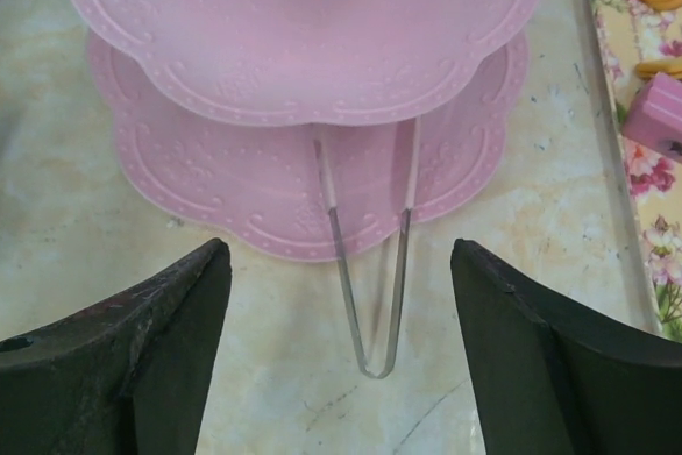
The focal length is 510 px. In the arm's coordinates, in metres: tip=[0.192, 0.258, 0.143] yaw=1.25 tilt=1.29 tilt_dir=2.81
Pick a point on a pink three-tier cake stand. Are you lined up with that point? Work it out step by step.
Pink three-tier cake stand: pixel (307, 50)
Where the gripper would land if lowered vertically: (339, 318)
Offset right in the image ≈ -0.016 m
Offset up in the image ≈ 0.094 m
Image right, in the arm's axes = (cos(yaw), sin(yaw)) = (cos(1.25), sin(1.25)) = (0.315, 0.949)
Image up, in the arm's axes = (-sin(yaw), cos(yaw)) = (-0.949, 0.315)
Move = offset right × image right + offset up × image up = -0.016 × (0.315, 0.949) + 0.094 × (-0.949, 0.315) = (-0.094, 0.014) m
Goal = tip + move = (0.192, 0.258) + (-0.094, 0.014) = (0.098, 0.272) m
Length of the move = √((-0.094)² + 0.014²) = 0.095 m
Lined up (within 0.02 m)? 0.095 ≥ 0.02, so no
